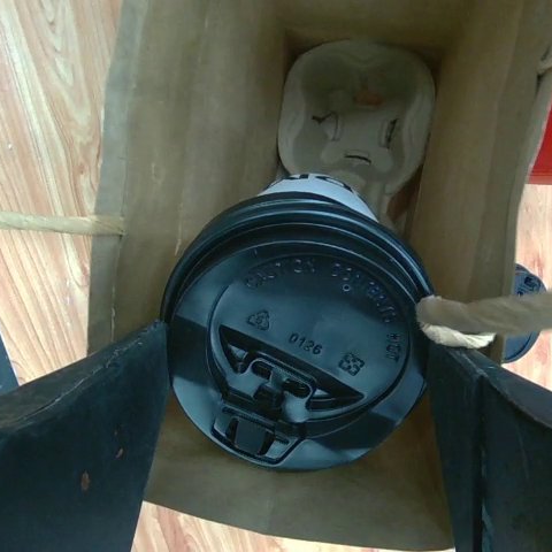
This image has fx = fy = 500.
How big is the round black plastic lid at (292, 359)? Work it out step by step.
Physical span ≈ 8.3 cm
Edge pixels: (286, 468), (303, 195)
Apparent span = √((303 - 286)² + (468 - 195)²) = 274 px
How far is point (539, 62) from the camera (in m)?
0.135
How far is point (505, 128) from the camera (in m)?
0.147
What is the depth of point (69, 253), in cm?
32.7
